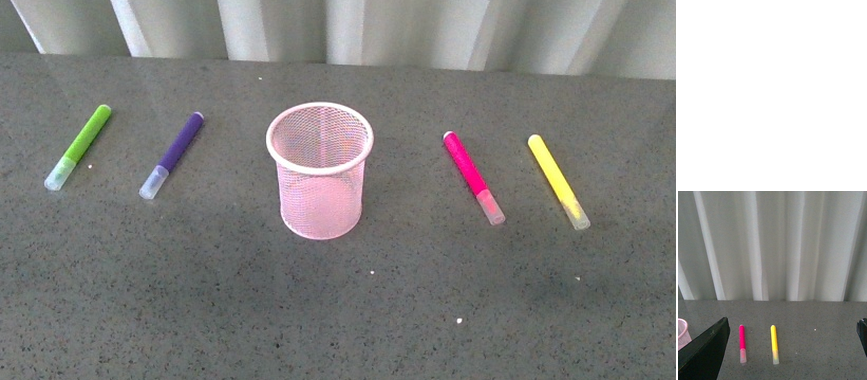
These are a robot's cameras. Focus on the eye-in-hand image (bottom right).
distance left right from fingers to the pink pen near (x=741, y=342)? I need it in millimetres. 111 to the left
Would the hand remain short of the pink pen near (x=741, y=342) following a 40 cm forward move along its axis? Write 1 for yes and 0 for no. 0
